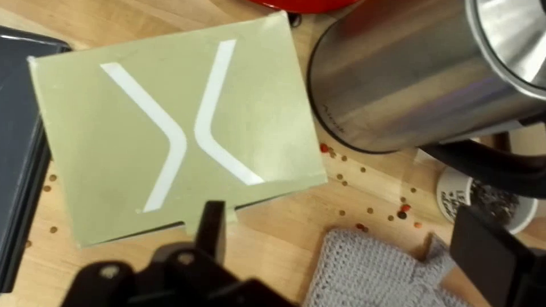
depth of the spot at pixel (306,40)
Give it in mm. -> Approx. 446 millimeters
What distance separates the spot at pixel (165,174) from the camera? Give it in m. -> Approx. 0.246 meters
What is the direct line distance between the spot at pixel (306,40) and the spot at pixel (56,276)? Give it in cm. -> Approx. 33.7 centimeters
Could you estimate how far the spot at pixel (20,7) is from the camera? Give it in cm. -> Approx. 38.9 centimeters
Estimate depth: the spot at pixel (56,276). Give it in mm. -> Approx. 374 millimeters
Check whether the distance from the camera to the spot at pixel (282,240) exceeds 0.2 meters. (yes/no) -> Yes
